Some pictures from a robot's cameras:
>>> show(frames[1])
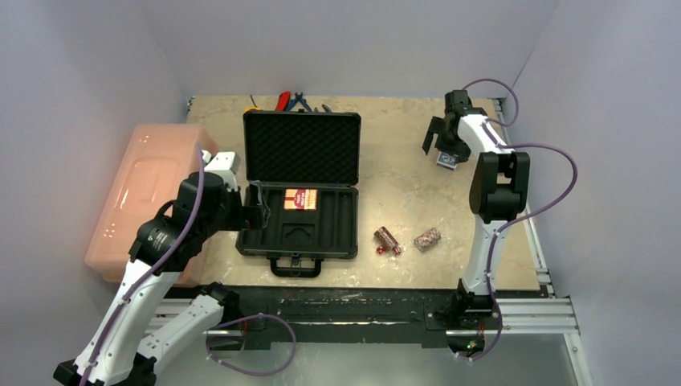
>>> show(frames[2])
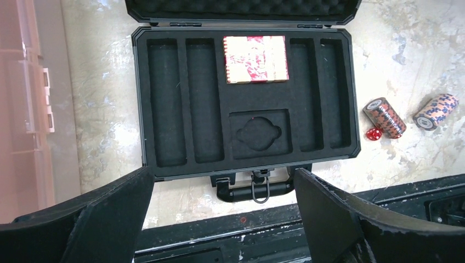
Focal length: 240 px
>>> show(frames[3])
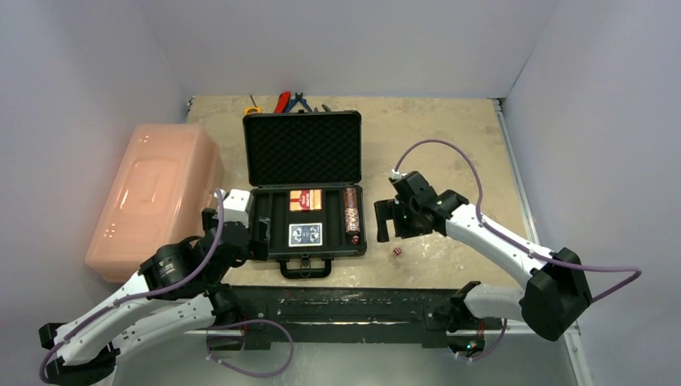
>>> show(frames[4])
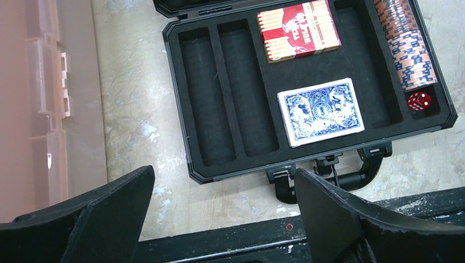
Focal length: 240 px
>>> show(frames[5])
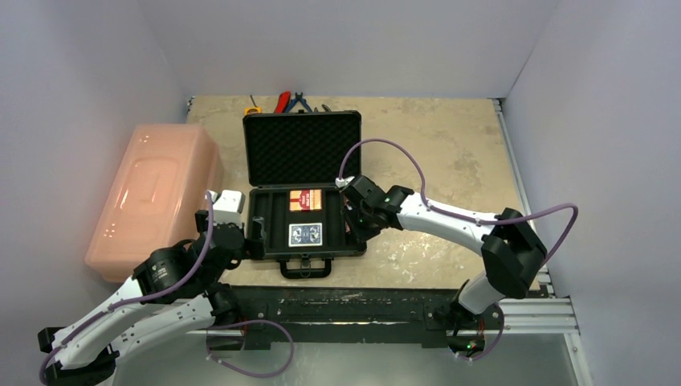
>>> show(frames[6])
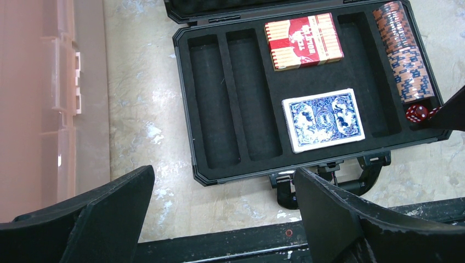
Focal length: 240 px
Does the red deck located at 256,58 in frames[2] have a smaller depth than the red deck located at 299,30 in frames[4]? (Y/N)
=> N
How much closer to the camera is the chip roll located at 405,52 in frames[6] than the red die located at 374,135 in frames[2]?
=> 5.3 inches
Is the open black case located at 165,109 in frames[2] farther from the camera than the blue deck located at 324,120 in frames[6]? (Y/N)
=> Y
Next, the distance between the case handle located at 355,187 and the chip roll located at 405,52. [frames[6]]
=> 7.3 inches
